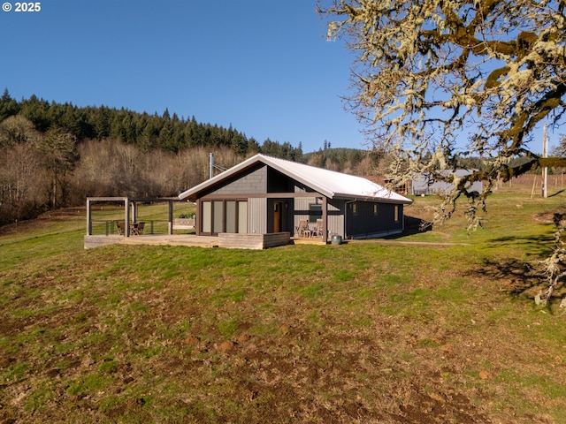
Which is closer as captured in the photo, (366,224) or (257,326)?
(257,326)

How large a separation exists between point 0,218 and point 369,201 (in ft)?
126

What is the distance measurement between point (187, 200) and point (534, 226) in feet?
75.6

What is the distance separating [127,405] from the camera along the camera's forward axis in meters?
6.41

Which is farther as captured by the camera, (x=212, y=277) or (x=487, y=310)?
(x=212, y=277)

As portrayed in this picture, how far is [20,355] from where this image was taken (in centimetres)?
877

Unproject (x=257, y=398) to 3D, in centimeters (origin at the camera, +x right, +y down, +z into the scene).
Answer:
(-42, 314, 645)

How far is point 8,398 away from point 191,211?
136 feet

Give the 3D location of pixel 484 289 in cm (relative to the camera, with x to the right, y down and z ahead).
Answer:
(577, 222, 1101)

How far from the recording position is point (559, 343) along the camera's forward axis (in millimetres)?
7938

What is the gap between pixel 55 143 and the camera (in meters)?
57.6

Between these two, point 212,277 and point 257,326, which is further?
point 212,277

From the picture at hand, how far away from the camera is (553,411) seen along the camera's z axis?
5.90 meters

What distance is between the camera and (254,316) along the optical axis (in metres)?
9.95

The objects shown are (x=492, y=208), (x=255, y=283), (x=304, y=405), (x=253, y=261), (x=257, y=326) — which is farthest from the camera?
(x=492, y=208)

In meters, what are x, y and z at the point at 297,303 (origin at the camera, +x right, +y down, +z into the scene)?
(0.40, 2.54, 10.64)

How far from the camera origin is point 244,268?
46.6 ft

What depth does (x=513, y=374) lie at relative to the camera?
692 cm

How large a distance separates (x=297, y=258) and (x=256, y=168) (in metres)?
8.29

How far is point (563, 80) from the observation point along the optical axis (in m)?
6.41

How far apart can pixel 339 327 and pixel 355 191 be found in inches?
592

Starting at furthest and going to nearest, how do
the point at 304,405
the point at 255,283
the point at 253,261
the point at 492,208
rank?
the point at 492,208 → the point at 253,261 → the point at 255,283 → the point at 304,405

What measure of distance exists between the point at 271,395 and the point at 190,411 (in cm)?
135
